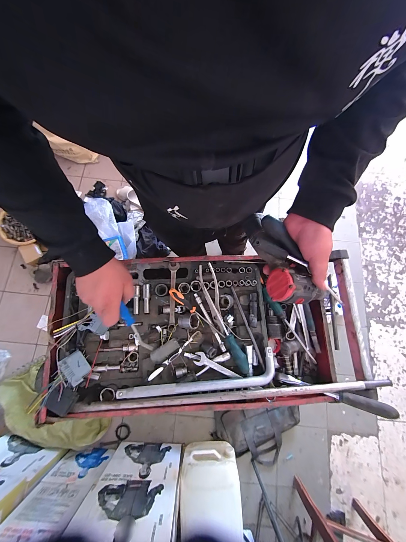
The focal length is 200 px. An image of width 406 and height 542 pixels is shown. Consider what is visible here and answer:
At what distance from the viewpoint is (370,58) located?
0.535 feet

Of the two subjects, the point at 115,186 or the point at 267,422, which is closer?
the point at 267,422

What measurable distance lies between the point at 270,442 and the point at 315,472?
28.8 centimetres

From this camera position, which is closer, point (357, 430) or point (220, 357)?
point (220, 357)

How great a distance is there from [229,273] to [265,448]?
1177mm

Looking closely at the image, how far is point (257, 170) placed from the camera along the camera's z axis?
0.28 m

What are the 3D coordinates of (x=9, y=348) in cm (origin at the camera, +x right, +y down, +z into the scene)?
(-115.8, 46.2, 118.4)

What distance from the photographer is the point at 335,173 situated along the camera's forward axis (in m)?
0.31

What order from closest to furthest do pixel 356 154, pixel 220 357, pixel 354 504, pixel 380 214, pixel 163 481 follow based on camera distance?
1. pixel 356 154
2. pixel 220 357
3. pixel 163 481
4. pixel 354 504
5. pixel 380 214

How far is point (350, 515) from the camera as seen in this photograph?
106.6 centimetres

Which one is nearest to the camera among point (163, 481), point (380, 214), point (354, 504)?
point (163, 481)

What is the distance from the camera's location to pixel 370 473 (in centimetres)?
111.6

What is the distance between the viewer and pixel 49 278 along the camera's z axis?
1267mm

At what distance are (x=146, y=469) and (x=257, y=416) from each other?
0.63m

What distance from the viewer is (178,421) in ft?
3.76

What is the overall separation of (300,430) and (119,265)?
1.42 m

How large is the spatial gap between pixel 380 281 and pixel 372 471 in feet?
3.70

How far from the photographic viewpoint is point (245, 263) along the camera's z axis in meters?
0.57

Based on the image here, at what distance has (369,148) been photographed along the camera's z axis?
294mm

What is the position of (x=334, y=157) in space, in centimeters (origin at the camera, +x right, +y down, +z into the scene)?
(20.4, -17.7, 30.7)

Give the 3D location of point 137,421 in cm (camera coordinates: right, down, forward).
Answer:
(-36.9, 84.7, 111.4)

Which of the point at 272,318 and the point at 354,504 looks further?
the point at 354,504

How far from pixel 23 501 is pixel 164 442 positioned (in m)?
0.61
